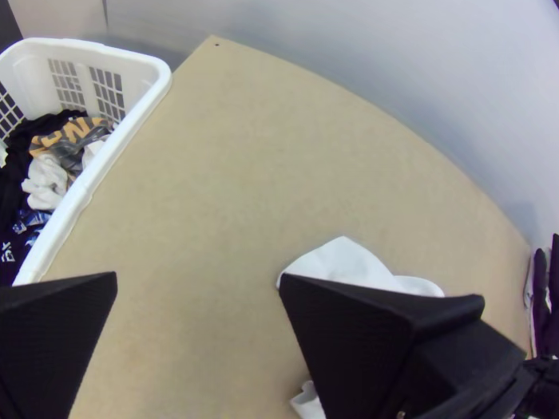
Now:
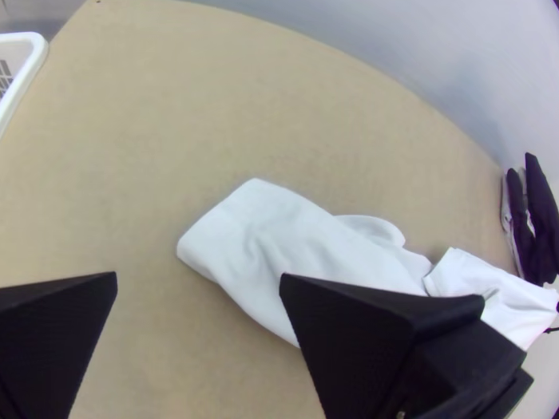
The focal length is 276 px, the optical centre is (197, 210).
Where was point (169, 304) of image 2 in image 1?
[264, 328]
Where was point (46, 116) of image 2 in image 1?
[172, 143]
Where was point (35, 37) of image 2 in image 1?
[161, 64]
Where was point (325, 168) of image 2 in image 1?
[393, 235]
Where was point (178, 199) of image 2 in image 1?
[284, 243]
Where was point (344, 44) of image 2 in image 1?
[414, 122]
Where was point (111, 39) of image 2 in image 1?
[231, 86]
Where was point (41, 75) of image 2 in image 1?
[165, 102]
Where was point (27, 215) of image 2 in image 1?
[146, 228]
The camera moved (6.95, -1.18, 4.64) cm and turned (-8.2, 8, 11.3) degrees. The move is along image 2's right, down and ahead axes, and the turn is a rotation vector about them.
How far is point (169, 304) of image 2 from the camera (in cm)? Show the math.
In image 1: (264, 328)
Lens distortion: too large to triangulate
Depth by eye ≈ 21.8 cm
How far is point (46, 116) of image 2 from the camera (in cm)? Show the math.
In image 1: (172, 143)
Lens distortion: too large to triangulate
Depth by eye ≈ 25.3 cm
